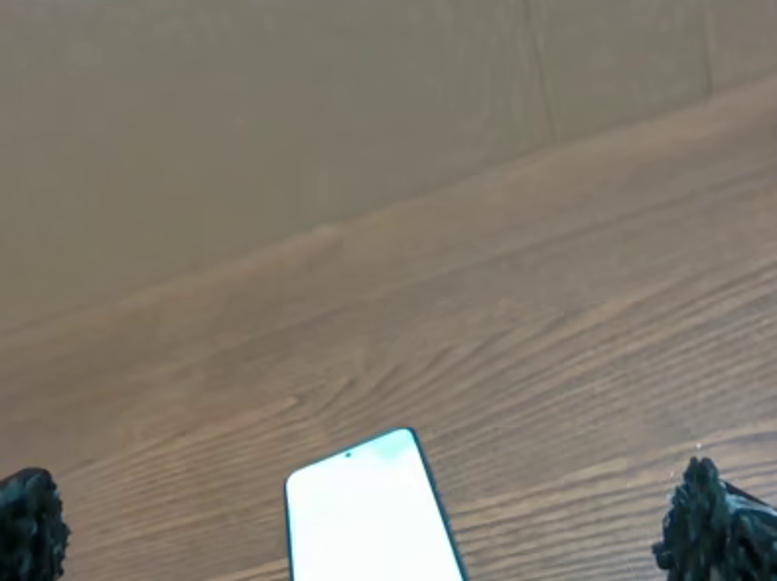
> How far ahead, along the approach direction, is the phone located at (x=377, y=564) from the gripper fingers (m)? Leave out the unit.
0.12
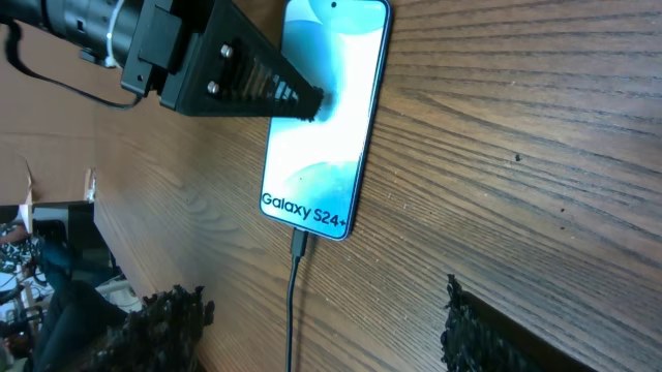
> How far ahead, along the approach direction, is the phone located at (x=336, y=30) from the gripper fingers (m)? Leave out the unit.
0.17
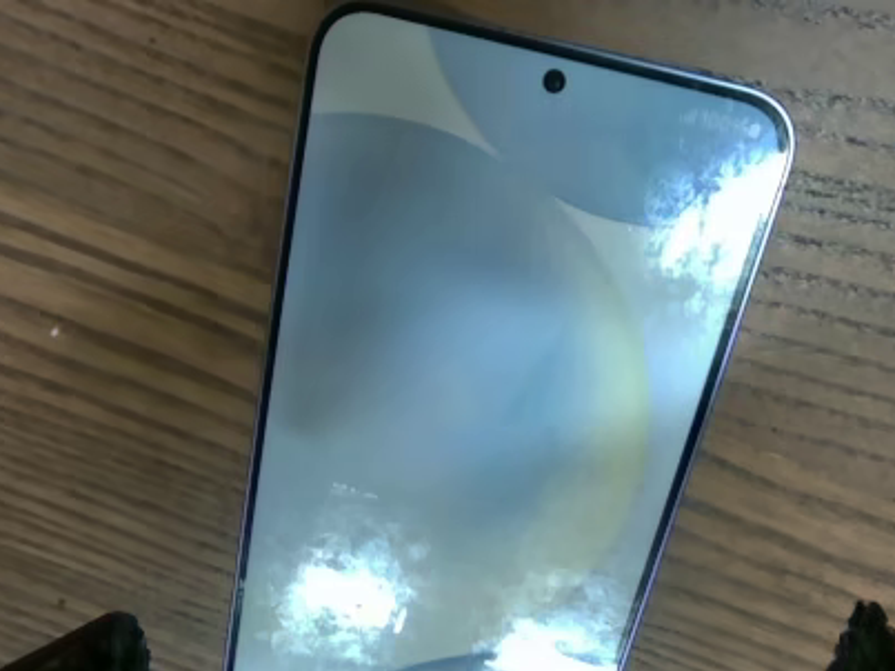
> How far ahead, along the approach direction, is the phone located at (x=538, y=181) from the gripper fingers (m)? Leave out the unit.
0.04
